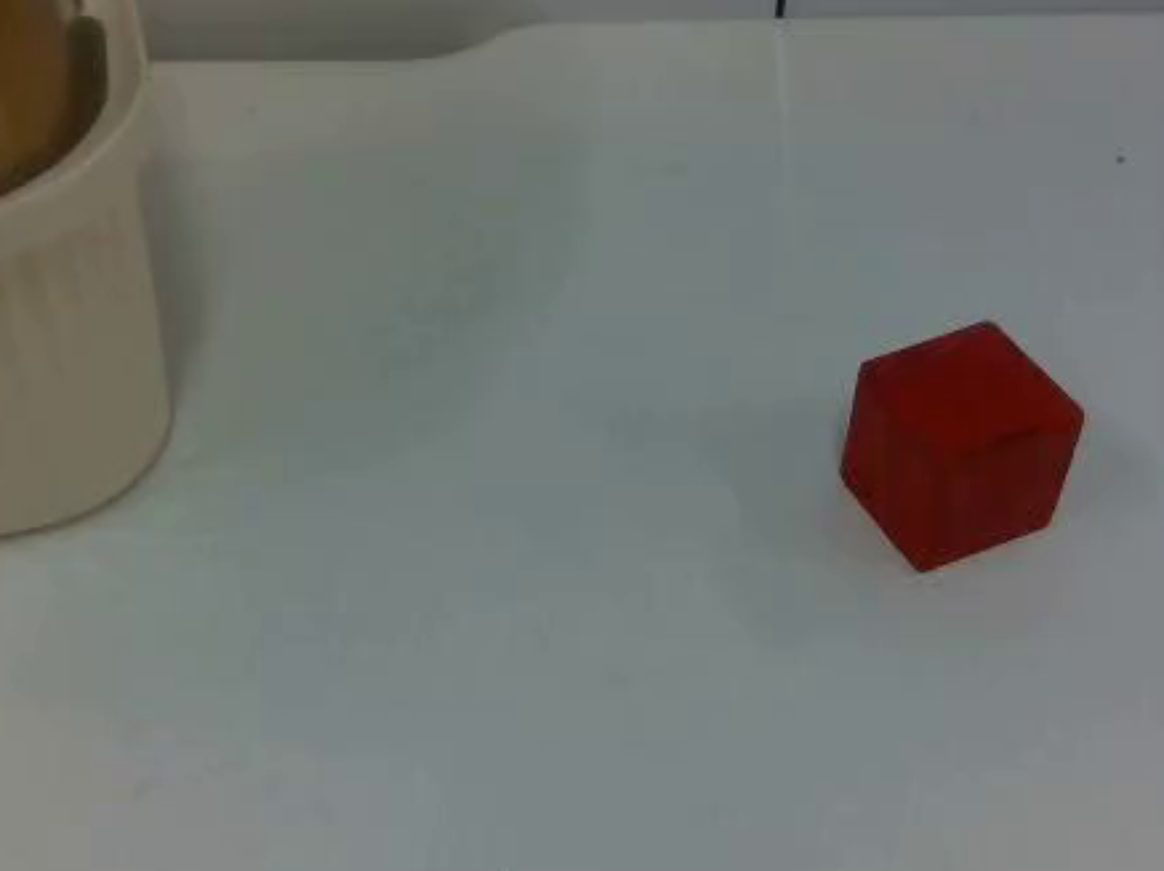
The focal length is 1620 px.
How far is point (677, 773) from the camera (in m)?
0.476
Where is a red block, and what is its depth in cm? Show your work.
Position in the image: (960, 446)
Opposite edges: (845, 485), (1073, 402)
Apparent span = √((1073 - 845)² + (485 - 402)²) = 243 px
Actual span ≈ 7.7 cm
Distance = focal length × actual span / apparent span = 1620 × 7.7 / 243 = 51.3 cm
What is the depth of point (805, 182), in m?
0.670
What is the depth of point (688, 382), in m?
0.591
